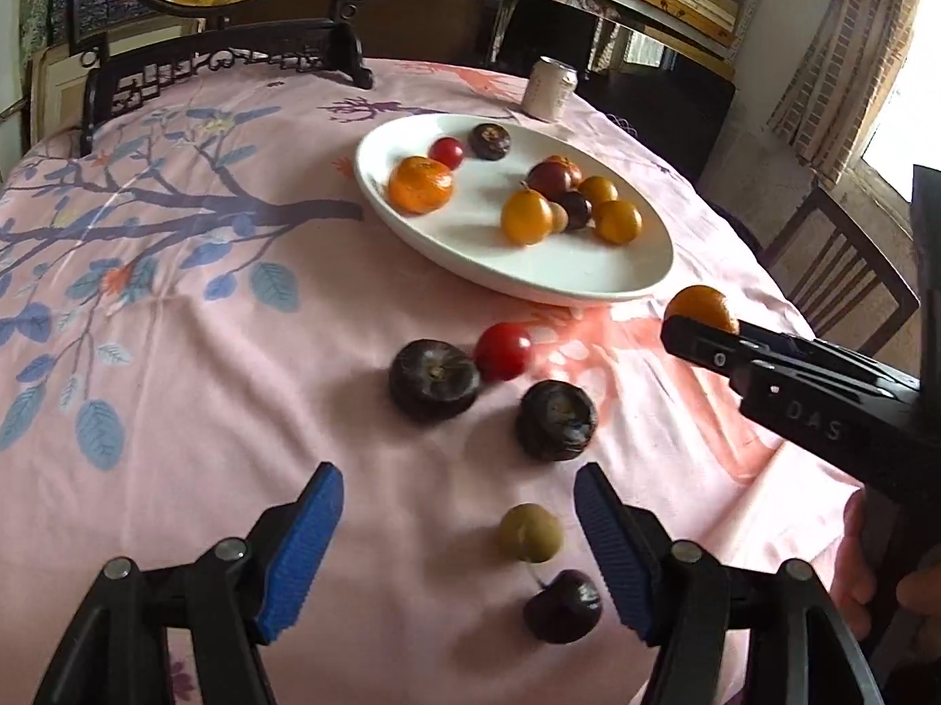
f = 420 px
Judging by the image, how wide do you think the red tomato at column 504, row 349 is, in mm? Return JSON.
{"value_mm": 28}
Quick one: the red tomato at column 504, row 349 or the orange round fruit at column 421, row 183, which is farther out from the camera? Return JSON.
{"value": "orange round fruit"}
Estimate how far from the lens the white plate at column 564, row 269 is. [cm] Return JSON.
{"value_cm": 27.8}
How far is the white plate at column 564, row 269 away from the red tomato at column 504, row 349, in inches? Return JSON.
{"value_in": 4.3}
